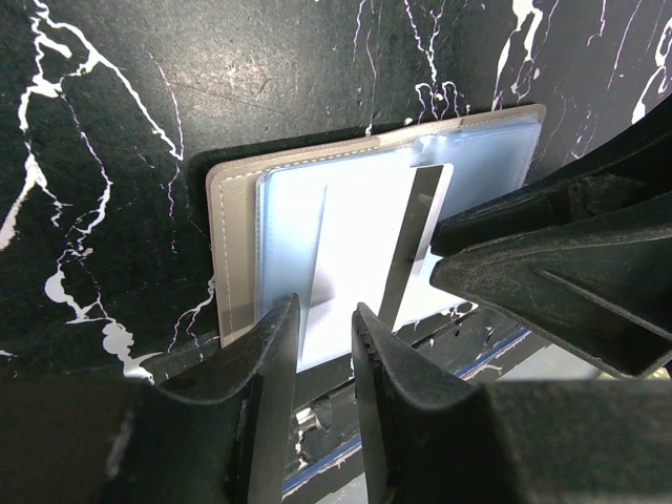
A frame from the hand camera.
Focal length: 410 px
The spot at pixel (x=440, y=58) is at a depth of 13.9 cm.
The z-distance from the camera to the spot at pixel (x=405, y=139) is 14.5 cm.
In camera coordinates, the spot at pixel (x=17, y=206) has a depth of 9.2 cm.
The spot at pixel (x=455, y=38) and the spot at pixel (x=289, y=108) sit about 6.6 cm from each other.
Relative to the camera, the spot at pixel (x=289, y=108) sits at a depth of 11.8 cm.
